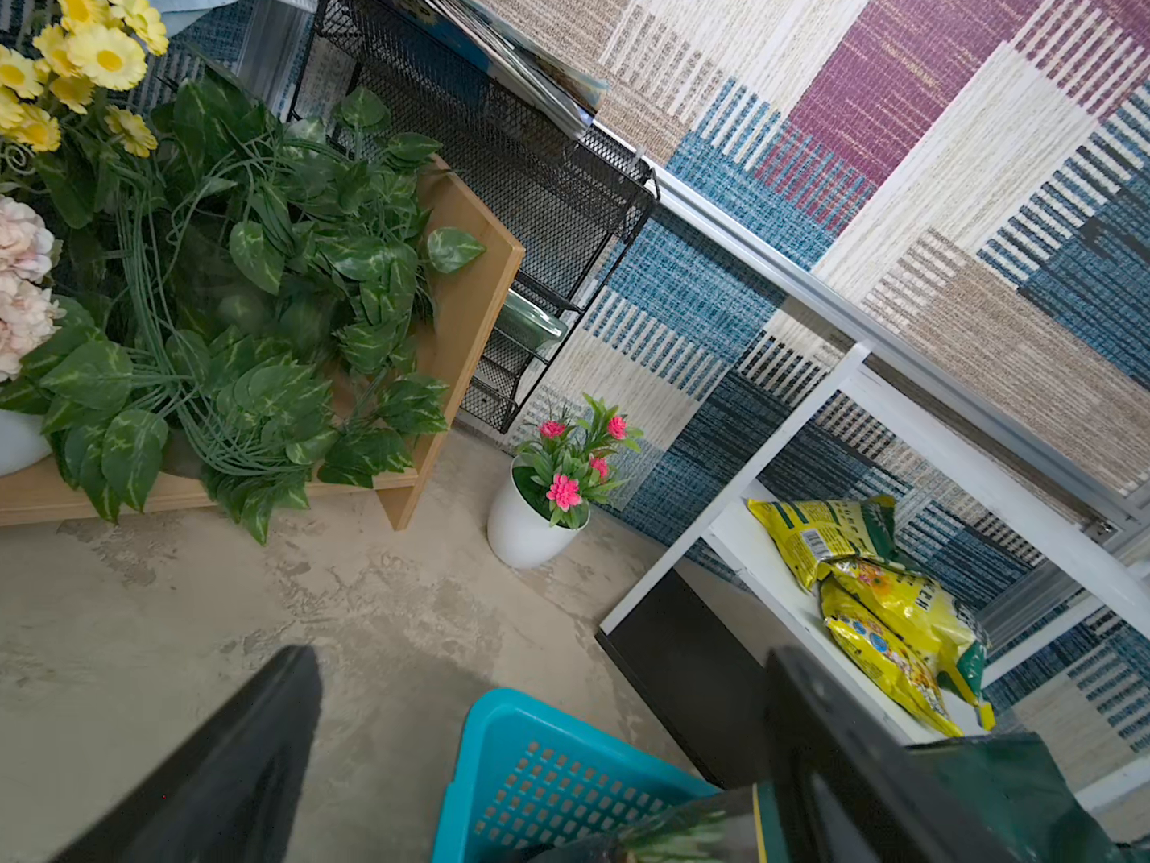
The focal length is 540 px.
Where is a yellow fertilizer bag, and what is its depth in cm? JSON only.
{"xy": [821, 532], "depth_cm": 51.6}
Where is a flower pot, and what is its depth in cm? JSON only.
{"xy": [526, 542], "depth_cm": 55.8}
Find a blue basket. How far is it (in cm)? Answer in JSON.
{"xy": [548, 780], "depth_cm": 34.5}
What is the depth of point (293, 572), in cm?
44.6
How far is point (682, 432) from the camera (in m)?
0.749
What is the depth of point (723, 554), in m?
0.489
